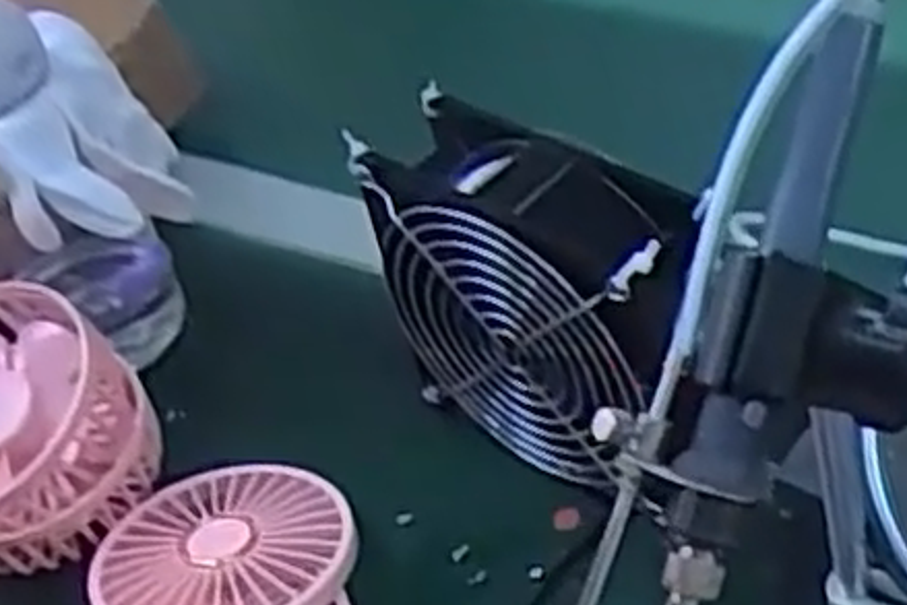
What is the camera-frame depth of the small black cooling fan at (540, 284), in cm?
47.5
